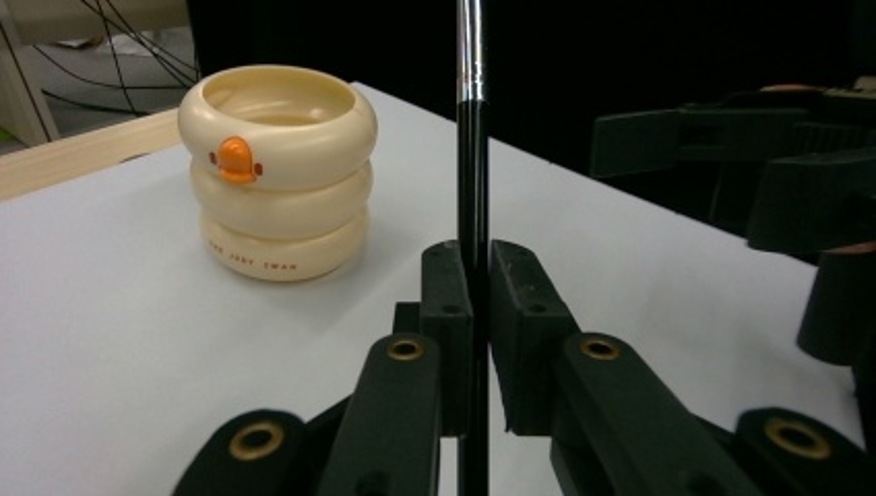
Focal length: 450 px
If you use the brush at pixel (472, 156) as a reference, is the cup at pixel (279, 170) on the left or the right in the photo?
left
Is the cup at pixel (279, 170) thinner than 7 centimetres across?
no
With respect to the cup at pixel (279, 170), where is the brush at pixel (472, 156) in depth from the camera: closer or farther?
closer
